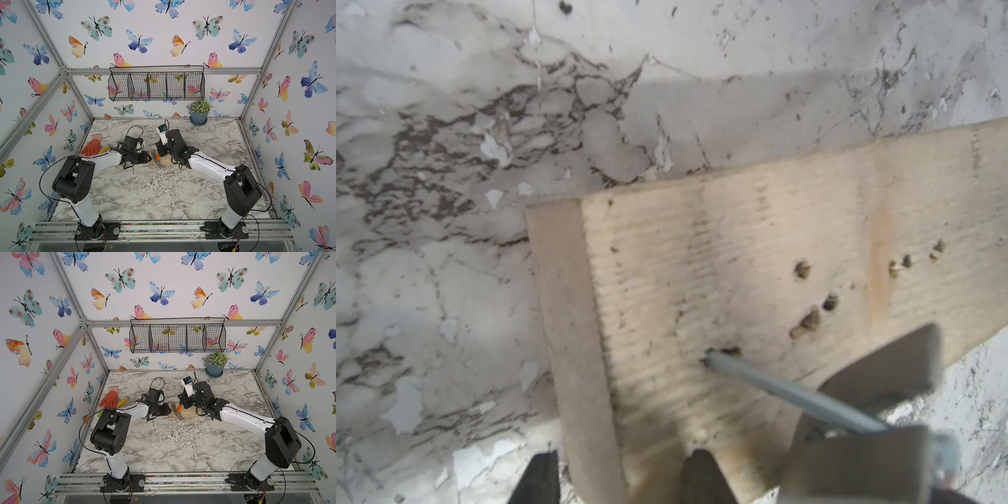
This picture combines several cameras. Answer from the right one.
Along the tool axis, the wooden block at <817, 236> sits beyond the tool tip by 3.7 cm.
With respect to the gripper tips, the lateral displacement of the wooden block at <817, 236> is 5.5 cm to the right.
